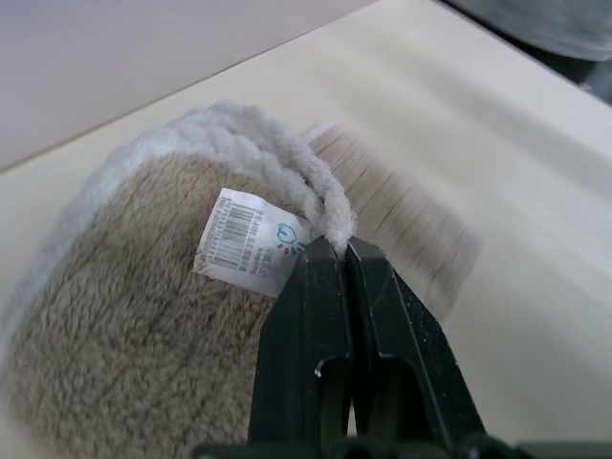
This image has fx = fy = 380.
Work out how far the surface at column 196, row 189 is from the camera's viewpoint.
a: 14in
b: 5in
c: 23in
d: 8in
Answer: b
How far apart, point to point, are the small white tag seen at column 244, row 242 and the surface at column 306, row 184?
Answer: 1in.
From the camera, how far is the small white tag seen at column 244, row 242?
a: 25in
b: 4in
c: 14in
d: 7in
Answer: b
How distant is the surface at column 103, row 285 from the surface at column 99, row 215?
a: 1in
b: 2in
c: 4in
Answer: a
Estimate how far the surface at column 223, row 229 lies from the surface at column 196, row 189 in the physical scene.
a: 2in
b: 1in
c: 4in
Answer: b
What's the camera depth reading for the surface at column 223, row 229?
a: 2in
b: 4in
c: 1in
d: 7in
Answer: b
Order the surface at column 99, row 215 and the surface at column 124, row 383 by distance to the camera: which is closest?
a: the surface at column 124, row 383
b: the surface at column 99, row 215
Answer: a
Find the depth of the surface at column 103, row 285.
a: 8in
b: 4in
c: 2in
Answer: b
